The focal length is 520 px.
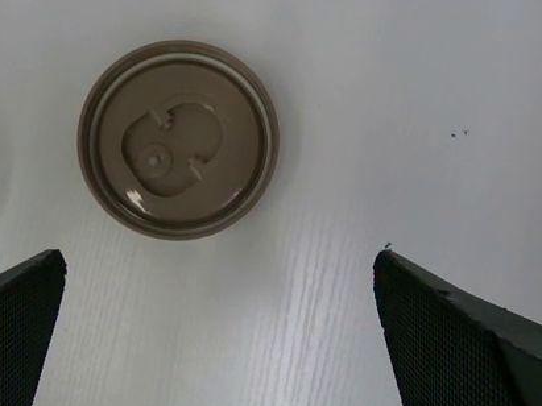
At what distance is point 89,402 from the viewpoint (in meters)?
0.301

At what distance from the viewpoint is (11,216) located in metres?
0.301

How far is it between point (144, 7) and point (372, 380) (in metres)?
0.268

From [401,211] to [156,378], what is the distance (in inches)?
7.05

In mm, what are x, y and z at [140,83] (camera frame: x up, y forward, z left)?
(72, 304, 79)

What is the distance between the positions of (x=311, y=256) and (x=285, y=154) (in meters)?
0.064

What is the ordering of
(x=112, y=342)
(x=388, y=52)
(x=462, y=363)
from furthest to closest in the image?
(x=388, y=52) > (x=112, y=342) > (x=462, y=363)

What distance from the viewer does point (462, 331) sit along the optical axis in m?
0.101

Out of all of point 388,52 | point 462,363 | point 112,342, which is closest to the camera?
point 462,363

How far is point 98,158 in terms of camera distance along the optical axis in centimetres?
30.0

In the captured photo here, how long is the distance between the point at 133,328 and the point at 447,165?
21.5cm

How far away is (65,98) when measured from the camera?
12.09 inches

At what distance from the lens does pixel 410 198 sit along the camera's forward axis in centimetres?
32.3

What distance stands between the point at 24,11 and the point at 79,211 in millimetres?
131

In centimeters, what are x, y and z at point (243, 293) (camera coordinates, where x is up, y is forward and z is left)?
(-5.4, 31.2, 1.7)

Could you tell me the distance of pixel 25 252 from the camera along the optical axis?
30.1cm

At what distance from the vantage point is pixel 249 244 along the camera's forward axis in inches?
12.34

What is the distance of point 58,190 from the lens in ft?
0.999

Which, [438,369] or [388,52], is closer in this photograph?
[438,369]

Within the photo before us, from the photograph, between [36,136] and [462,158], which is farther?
[462,158]

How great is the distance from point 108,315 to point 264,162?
0.131m

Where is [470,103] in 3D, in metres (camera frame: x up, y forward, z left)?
(0.062, 0.329, -0.123)

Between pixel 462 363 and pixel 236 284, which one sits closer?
pixel 462 363
